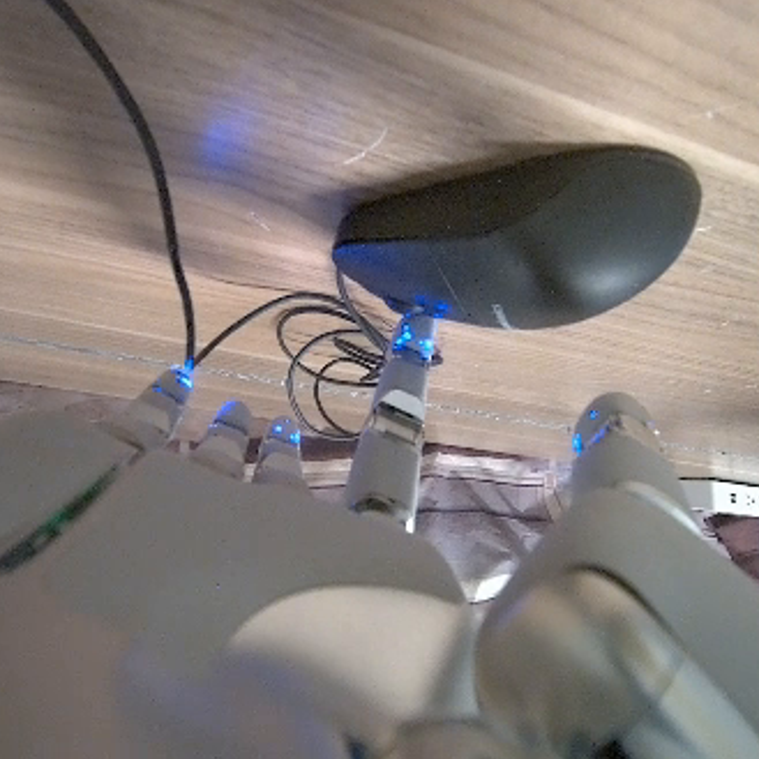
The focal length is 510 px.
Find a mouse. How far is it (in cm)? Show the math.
Position in the image: (522, 236)
Opposite edges: (504, 165), (539, 328)
Size in pixels = √((539 − 504)² + (328 − 165)²) = 167 px
True size ≈ 4.3 cm
Distance from the camera = focal length × true size / size in pixels = 510 × 4.3 / 167 = 13.1 cm
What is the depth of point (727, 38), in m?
0.097
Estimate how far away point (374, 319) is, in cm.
26.4
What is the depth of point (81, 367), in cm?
48.6
